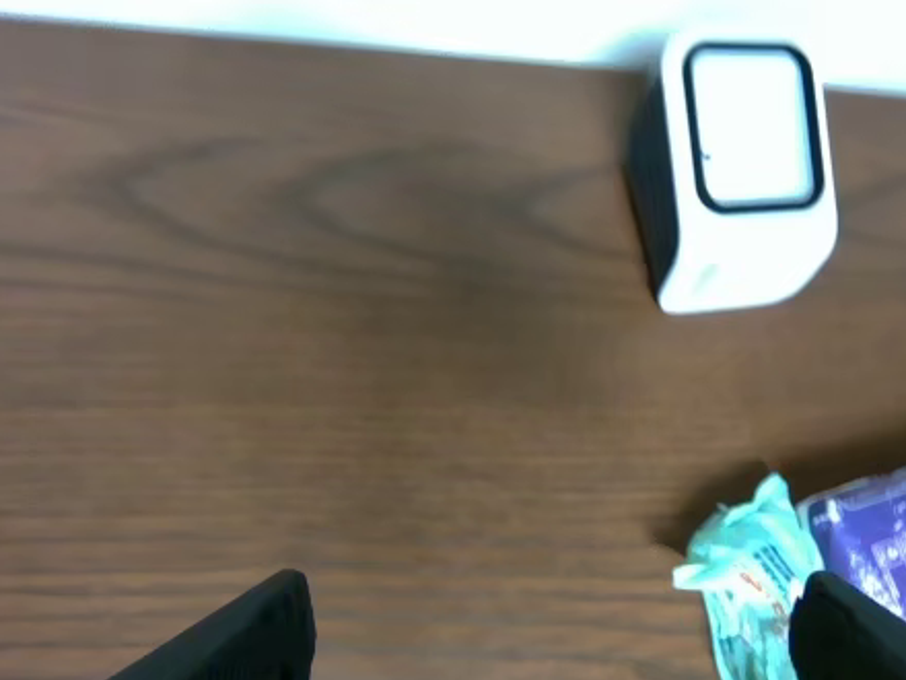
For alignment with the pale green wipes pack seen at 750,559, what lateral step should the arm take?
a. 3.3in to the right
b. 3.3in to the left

a.

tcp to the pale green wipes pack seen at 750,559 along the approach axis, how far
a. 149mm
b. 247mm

a.

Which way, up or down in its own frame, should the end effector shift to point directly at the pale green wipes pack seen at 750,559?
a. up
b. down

b.

